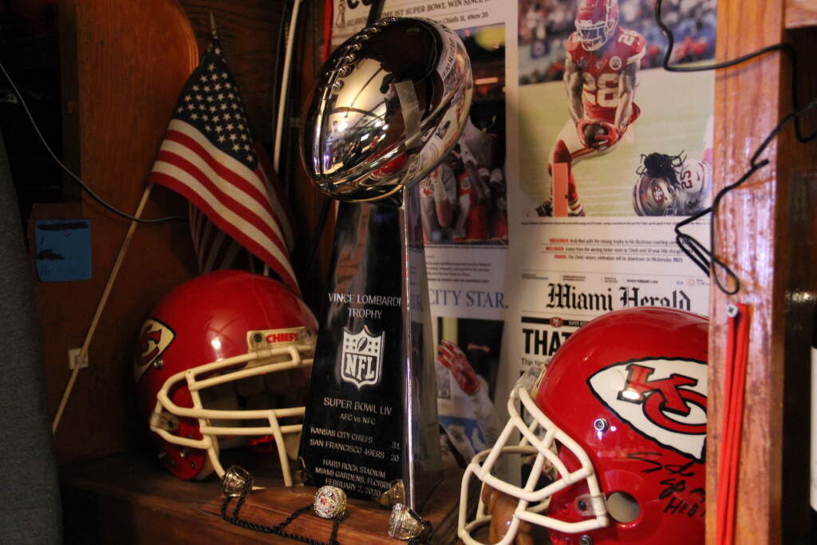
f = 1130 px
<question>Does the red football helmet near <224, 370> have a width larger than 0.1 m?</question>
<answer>yes</answer>
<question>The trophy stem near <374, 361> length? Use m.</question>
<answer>0.37 m</answer>
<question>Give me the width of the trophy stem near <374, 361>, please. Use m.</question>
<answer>0.15 m</answer>
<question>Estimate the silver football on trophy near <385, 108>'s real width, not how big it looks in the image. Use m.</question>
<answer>0.17 m</answer>
